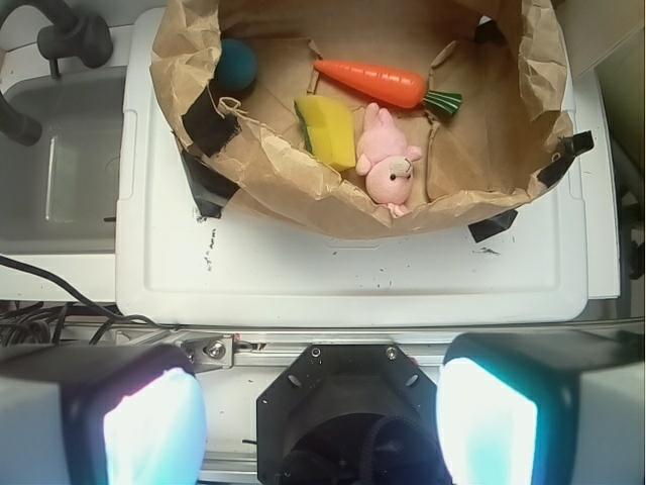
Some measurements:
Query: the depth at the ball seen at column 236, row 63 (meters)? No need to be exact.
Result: 0.26 meters.
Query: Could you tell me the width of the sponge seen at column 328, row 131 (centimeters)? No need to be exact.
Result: 4 centimeters.
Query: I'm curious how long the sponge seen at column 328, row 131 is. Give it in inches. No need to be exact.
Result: 2 inches.
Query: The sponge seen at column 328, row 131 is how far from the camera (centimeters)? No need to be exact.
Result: 25 centimeters.
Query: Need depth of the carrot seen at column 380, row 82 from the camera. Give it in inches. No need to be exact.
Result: 11 inches.
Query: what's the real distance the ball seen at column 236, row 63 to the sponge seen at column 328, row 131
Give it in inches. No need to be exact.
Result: 4 inches.
